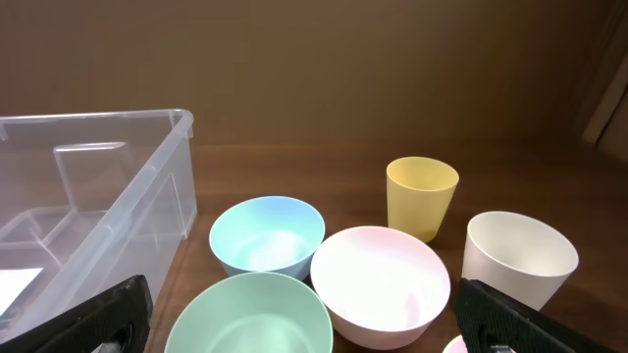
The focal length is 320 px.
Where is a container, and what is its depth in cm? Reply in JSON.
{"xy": [258, 313], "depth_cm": 28.7}
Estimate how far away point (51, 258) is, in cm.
36.9
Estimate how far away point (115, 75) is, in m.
0.55
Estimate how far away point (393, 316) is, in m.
0.29
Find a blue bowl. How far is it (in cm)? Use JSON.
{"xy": [267, 233], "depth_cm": 39.0}
